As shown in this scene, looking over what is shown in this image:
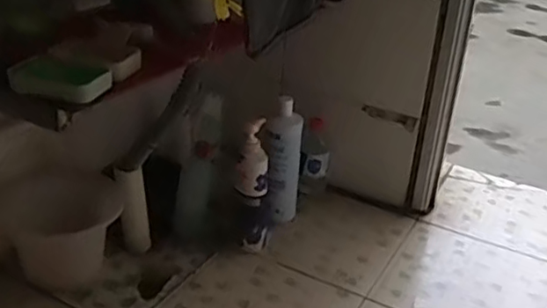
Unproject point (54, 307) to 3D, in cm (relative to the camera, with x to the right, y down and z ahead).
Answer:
(-37.4, 26.2, 106.7)

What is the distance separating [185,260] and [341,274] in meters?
0.30

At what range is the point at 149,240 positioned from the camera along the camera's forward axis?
1.22 m

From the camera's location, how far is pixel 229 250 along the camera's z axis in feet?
4.06

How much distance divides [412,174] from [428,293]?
1.019 feet

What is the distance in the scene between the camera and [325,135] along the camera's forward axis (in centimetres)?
137.5

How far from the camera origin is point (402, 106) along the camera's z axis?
51.36 inches

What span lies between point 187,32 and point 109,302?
48.1 cm

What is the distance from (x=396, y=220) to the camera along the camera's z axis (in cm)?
135.6

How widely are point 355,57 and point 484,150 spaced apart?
0.91 meters

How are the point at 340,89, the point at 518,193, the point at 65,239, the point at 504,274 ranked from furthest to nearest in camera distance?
the point at 518,193
the point at 340,89
the point at 504,274
the point at 65,239

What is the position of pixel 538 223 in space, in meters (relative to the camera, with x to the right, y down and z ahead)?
(0.582, 0.152, 1.358)

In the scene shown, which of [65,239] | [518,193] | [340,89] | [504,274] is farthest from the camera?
[518,193]

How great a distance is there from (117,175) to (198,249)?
9.04 inches

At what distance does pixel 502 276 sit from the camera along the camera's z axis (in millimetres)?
1185

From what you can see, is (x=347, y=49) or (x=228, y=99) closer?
(x=347, y=49)

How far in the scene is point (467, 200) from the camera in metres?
1.42

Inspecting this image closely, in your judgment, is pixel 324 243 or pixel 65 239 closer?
pixel 65 239

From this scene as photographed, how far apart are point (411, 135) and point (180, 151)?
0.49 meters

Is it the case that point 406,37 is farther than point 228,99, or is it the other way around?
point 228,99

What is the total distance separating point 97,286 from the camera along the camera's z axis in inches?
43.44

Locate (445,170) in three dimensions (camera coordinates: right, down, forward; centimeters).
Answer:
(43.5, 4.1, 156.9)

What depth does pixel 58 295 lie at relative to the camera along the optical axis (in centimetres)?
109.0
